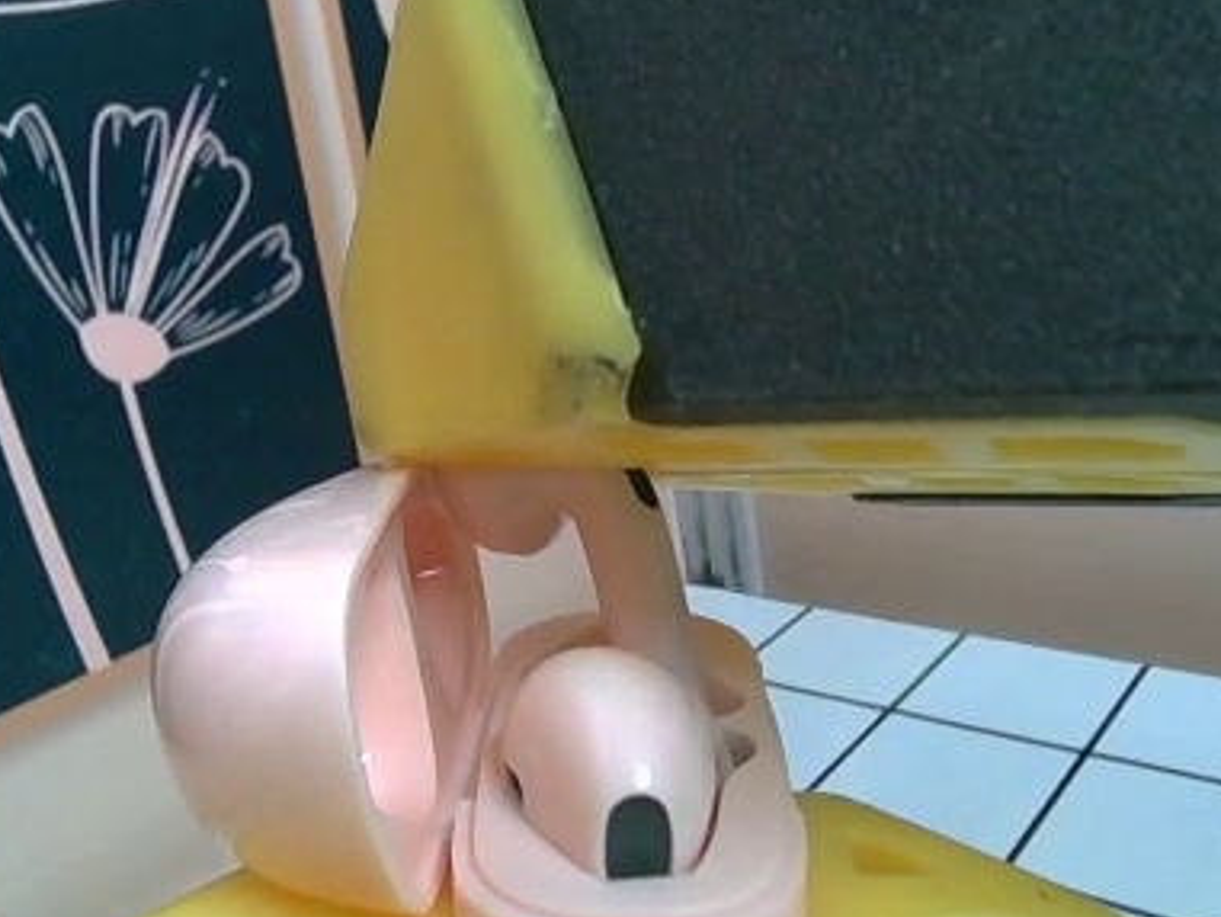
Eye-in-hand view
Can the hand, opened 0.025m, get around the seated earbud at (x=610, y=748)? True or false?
true
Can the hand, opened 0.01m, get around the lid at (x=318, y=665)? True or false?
false
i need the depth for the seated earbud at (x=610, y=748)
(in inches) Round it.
approx. 3in
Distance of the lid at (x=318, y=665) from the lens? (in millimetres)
approx. 67mm
